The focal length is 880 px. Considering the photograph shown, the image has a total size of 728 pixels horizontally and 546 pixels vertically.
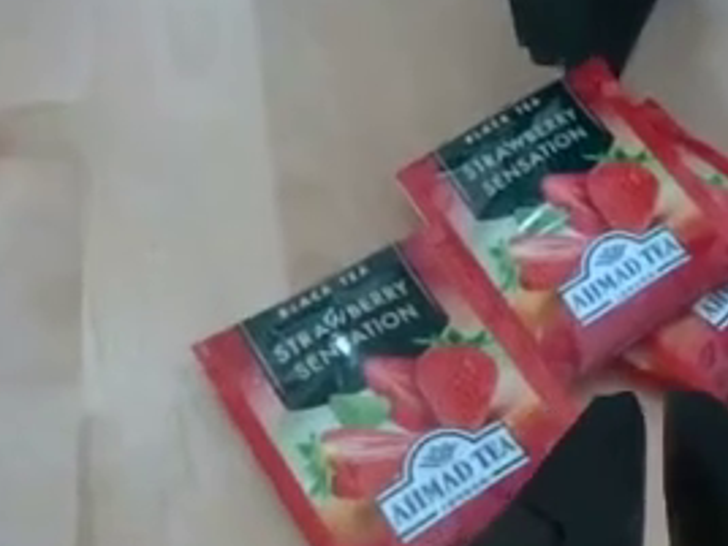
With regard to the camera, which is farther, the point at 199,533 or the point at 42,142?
the point at 42,142

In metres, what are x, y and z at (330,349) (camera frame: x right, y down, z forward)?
(-0.007, 0.017, 0.210)

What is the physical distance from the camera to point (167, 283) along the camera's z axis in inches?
8.98

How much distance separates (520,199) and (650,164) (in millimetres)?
36

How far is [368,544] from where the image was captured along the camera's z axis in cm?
18.5

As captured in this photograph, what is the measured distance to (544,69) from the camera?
26.9cm

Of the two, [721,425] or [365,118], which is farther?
[365,118]

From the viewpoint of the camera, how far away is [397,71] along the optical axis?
10.61 inches

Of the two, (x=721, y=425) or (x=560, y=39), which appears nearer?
(x=721, y=425)

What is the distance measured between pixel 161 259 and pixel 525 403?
0.321ft

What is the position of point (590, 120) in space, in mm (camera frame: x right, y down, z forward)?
(61, -41, 230)

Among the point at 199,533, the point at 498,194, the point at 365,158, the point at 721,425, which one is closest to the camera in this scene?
the point at 721,425

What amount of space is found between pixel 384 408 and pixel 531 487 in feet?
0.408

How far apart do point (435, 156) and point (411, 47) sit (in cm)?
5.8

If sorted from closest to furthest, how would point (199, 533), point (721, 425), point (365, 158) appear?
point (721, 425) < point (199, 533) < point (365, 158)

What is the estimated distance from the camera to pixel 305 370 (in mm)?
208

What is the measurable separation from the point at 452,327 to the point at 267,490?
0.054 metres

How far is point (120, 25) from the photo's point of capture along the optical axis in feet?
0.925

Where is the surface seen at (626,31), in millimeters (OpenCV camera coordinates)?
(74, -69, 238)

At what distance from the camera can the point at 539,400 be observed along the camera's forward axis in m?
0.194

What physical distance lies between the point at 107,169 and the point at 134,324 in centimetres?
5.0

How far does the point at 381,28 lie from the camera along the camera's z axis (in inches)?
11.02

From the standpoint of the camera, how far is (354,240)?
0.767 feet
